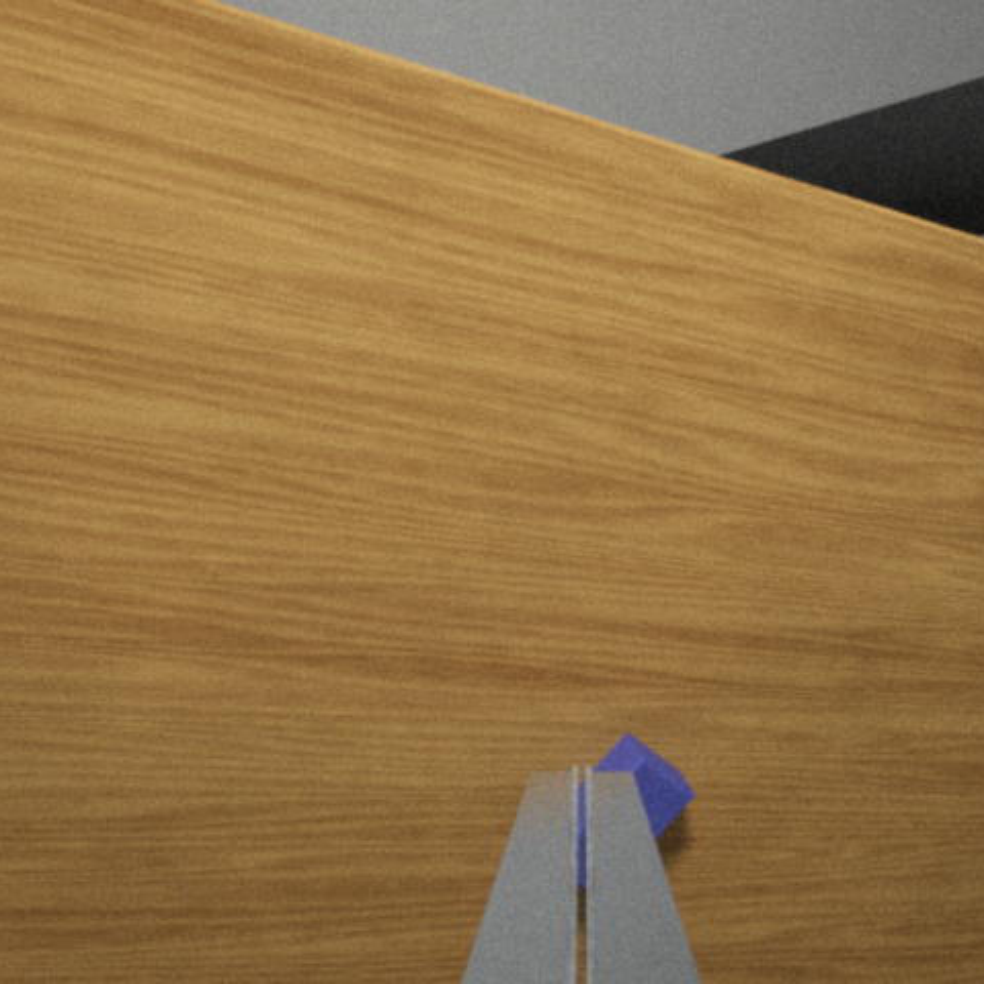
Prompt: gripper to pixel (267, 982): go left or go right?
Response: Left.

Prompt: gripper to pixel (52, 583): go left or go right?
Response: Left.

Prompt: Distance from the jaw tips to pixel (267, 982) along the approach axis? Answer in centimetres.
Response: Approx. 8.6 centimeters.

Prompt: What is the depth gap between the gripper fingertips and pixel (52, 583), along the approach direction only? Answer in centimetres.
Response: Still 8.8 centimeters.

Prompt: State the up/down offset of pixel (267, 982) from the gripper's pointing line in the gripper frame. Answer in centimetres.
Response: Jog 14.7 centimeters down.

